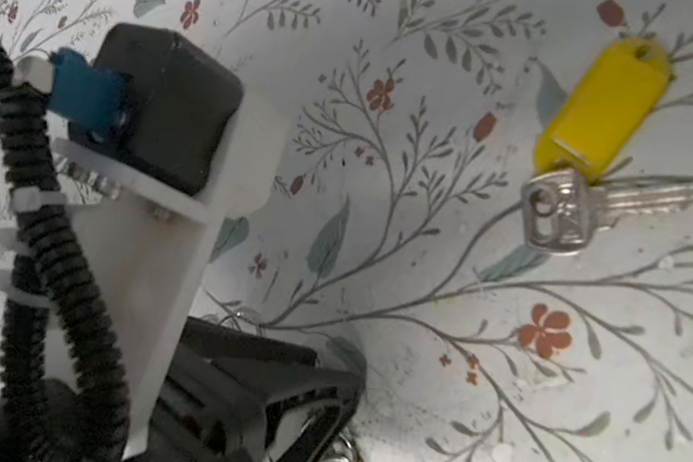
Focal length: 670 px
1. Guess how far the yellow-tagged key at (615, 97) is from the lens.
Approximately 20.4 cm
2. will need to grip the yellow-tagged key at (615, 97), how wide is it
Approximately 2.2 cm
